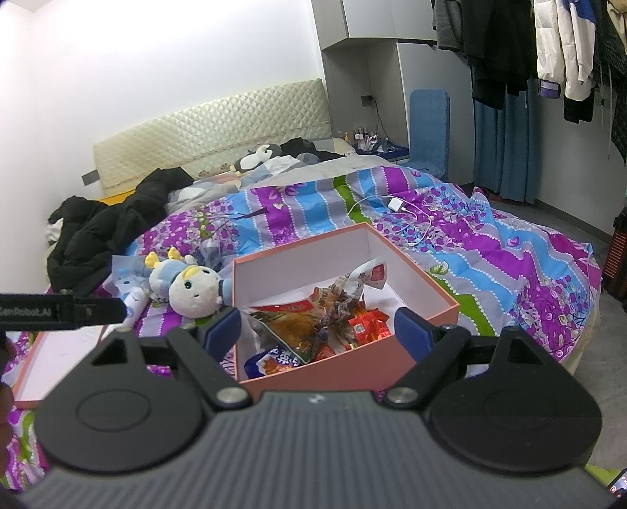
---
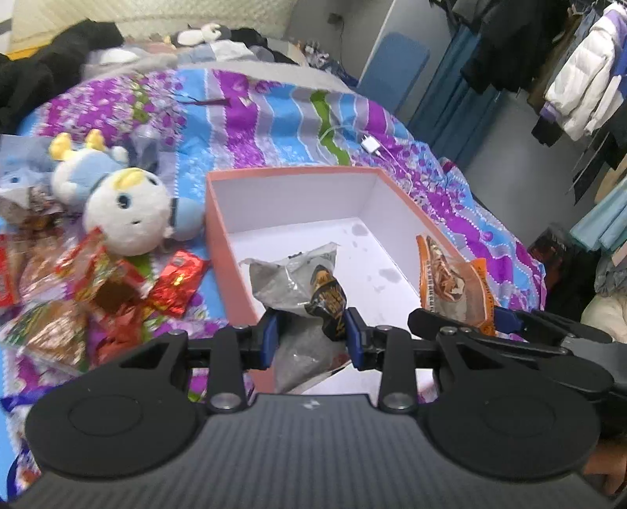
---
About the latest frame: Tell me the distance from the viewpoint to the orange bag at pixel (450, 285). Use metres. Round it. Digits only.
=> 0.18
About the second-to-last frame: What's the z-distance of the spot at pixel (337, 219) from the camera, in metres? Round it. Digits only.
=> 0.94
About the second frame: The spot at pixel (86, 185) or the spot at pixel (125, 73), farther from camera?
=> spot at pixel (125, 73)
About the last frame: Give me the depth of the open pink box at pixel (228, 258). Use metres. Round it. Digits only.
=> 0.30
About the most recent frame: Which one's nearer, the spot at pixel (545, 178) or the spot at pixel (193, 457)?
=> spot at pixel (193, 457)
